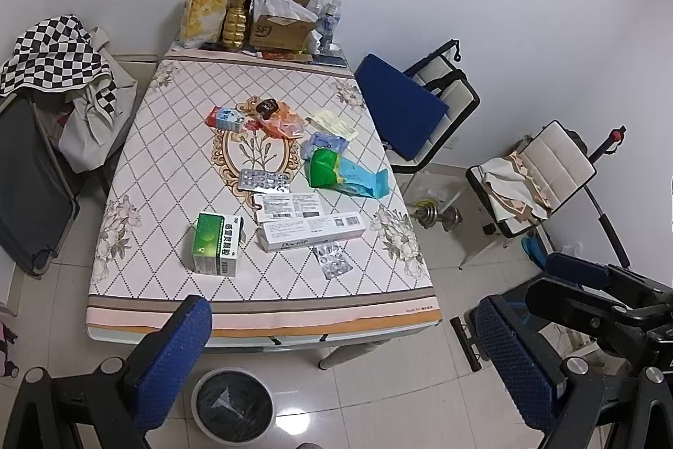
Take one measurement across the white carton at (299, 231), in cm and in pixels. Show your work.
Physical span ~ 21.5 cm
Opposite edges: (258, 237), (365, 222)
Apparent span = sqrt((365 - 258)**2 + (237 - 222)**2) = 108 px
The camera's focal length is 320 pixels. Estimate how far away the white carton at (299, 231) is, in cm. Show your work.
Distance from the camera = focal length * physical span / apparent span = 320 * 21.5 / 108 = 63.7 cm
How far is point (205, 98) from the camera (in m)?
0.781
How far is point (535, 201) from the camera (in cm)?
147.0
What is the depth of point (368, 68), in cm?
132.2
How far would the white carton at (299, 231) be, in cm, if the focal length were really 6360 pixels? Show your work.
Distance from the camera = focal length * physical span / apparent span = 6360 * 21.5 / 108 = 1266.1 cm
